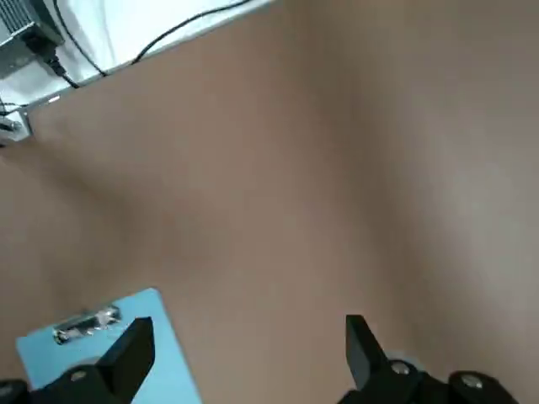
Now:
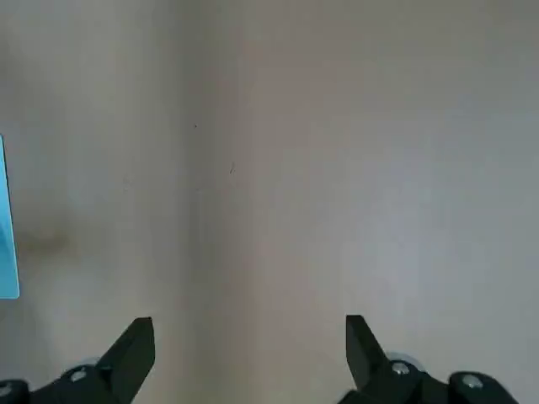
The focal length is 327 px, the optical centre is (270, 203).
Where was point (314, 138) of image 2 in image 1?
[514, 153]
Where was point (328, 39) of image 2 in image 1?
[485, 37]
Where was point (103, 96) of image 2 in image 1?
[254, 201]
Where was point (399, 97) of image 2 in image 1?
out of view
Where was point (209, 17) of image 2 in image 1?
[342, 68]
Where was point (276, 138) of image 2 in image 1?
[469, 171]
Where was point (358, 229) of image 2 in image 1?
out of view
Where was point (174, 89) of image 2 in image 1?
[332, 161]
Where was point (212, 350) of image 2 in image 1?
out of view
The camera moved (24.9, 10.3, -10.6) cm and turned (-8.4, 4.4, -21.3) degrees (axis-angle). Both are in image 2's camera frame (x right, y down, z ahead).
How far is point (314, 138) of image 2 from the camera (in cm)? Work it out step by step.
In image 1: (514, 153)
Lens distortion: small
With the camera's turn undone = (514, 153) rotated by (8.4, -4.4, 21.3) degrees = (490, 193)
Disparity in x = 490 - 314 = 176 px
Pixels from centre = 490 - 270 = 220 px
Depth = (focal length * move right - pixels from centre * move ahead) / disparity = (327 * 24.9 - 220 * (-10.6)) / 176 = (8142.3 - (-2332)) / 176 = 10474.3 / 176 = 59.5 cm
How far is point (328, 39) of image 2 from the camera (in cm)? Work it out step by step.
In image 1: (485, 37)
Lens distortion: small
With the camera's turn undone = (485, 37) rotated by (8.4, -4.4, 21.3) degrees = (518, 74)
Disparity in x = 518 - 328 = 190 px
Pixels from centre = 518 - 270 = 248 px
Depth = (focal length * move right - pixels from centre * move ahead) / disparity = (327 * 24.9 - 248 * (-10.6)) / 190 = (8142.3 - (-2628.8)) / 190 = 10771.1 / 190 = 56.7 cm
